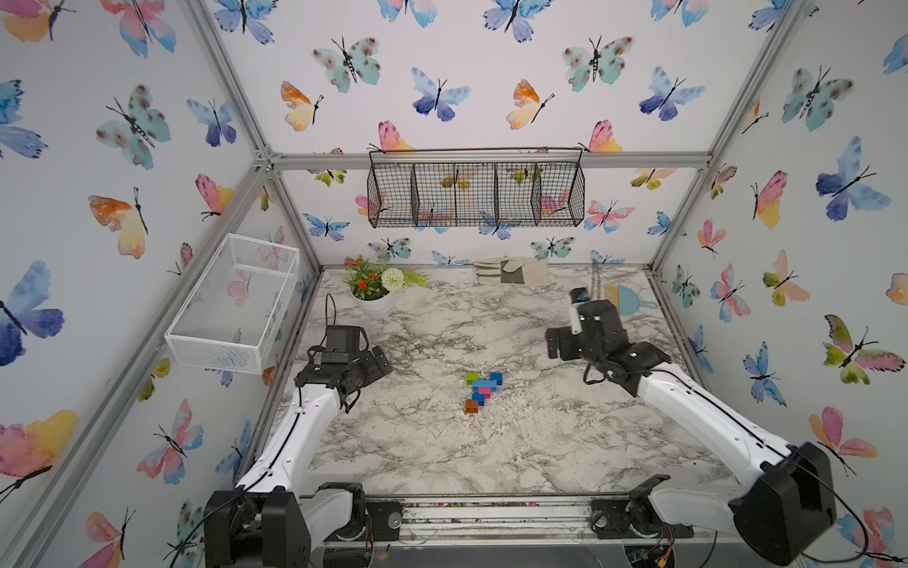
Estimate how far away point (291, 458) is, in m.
0.449
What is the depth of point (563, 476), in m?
0.820
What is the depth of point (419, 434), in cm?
87.8
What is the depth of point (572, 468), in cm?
82.9
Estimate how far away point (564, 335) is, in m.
0.739
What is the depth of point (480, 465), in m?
0.830
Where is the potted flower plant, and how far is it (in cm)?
(373, 287), 97.9 cm
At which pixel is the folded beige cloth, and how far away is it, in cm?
(519, 270), 122.2 cm
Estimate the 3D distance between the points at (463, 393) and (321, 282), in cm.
63.1
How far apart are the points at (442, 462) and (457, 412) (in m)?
0.122
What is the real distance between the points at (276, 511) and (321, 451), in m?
0.493
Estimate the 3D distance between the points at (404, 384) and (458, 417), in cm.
17.6
